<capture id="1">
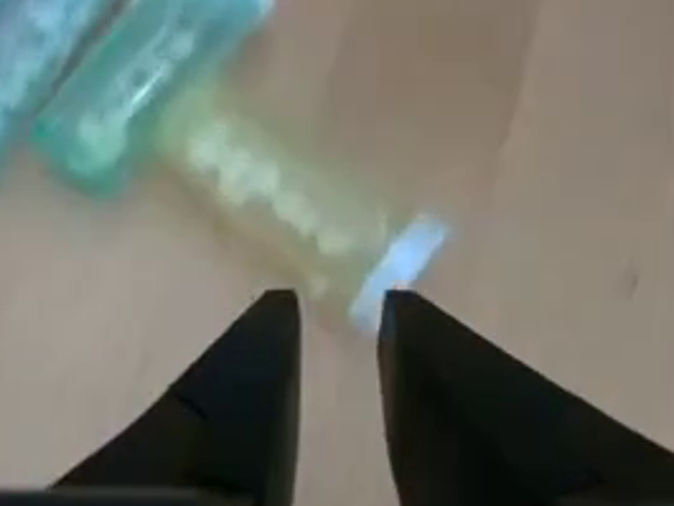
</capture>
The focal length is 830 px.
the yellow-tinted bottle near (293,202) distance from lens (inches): 7.6
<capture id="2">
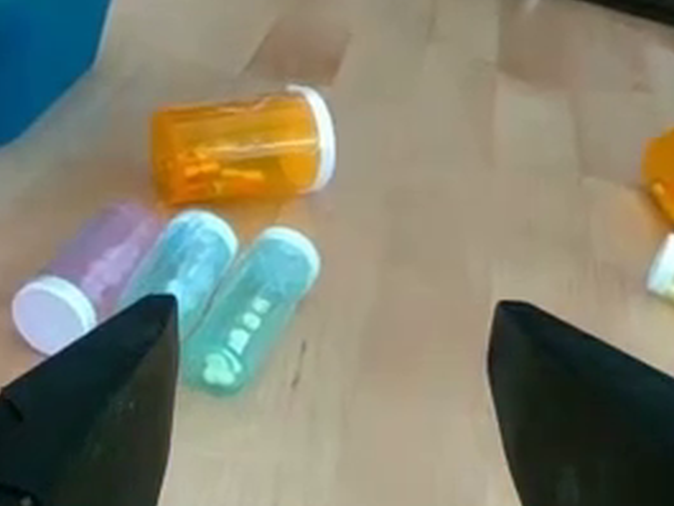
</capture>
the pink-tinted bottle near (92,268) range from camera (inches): 10.5
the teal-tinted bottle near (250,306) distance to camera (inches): 11.0
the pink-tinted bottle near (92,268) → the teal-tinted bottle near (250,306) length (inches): 2.1
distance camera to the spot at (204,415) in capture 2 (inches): 10.3
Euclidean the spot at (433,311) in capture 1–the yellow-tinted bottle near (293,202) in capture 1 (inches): 3.8
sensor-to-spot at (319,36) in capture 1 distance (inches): 8.3
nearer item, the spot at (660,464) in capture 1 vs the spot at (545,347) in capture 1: spot at (660,464) in capture 1
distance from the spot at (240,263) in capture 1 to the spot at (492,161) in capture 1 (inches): 2.7
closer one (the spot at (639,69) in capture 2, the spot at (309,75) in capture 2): spot at (309,75) in capture 2
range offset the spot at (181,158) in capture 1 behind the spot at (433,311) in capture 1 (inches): 3.6
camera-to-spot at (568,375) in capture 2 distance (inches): 3.4
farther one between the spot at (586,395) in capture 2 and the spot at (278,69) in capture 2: spot at (278,69) in capture 2
